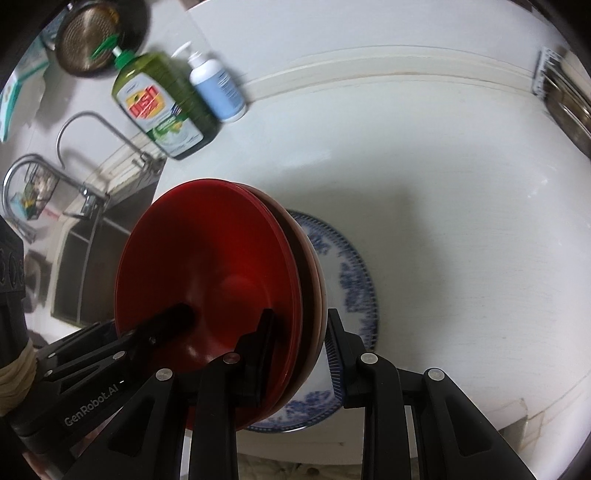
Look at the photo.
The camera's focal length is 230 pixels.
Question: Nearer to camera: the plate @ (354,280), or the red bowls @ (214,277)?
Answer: the red bowls

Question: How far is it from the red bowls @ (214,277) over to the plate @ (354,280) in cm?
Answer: 10.7 cm

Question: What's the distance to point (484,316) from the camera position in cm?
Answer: 15.3 cm

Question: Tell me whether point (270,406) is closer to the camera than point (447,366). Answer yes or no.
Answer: yes

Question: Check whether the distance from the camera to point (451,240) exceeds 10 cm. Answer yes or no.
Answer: yes

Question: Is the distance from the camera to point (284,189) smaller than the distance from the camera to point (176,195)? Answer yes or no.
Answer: no

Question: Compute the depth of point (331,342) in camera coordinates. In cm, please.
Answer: 8.9 cm

